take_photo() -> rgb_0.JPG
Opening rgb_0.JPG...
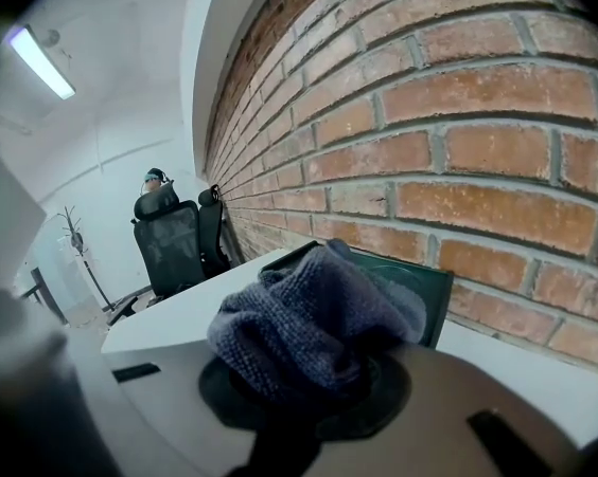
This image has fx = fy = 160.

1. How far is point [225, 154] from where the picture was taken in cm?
Approximately 82.8 cm
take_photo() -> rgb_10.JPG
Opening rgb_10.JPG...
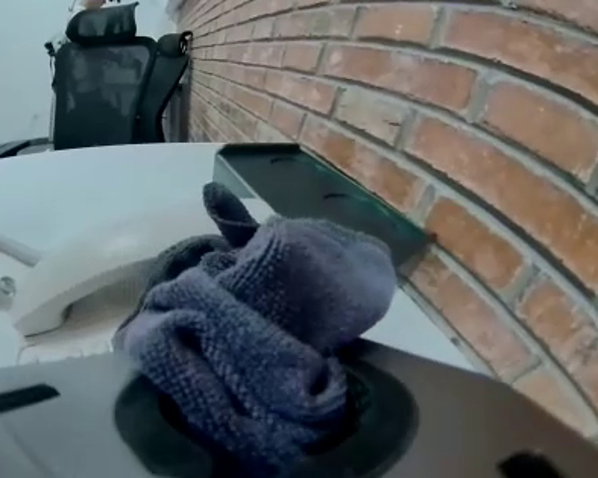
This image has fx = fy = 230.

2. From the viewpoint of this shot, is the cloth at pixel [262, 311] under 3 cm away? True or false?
False
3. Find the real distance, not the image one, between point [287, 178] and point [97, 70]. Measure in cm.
Approximately 100.1 cm
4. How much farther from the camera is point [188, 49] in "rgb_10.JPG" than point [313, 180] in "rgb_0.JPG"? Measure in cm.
76.1 cm
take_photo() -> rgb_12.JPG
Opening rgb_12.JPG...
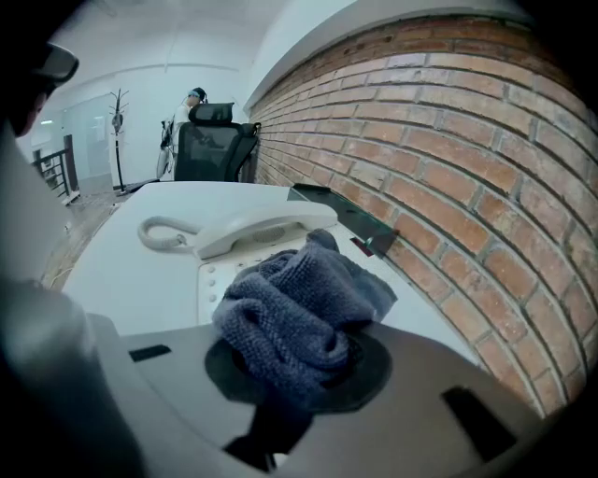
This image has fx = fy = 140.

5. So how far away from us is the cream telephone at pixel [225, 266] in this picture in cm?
Approximately 14.7 cm
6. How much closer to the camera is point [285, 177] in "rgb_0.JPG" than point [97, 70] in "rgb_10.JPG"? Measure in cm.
16.4 cm
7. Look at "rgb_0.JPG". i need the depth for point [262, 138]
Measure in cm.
Approximately 41.3 cm
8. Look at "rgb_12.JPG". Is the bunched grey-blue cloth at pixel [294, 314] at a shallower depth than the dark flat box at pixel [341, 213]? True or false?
True
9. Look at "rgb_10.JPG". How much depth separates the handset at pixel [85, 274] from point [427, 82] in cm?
Approximately 10.2 cm
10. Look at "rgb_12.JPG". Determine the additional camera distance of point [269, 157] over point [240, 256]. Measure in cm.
Approximately 82.1 cm
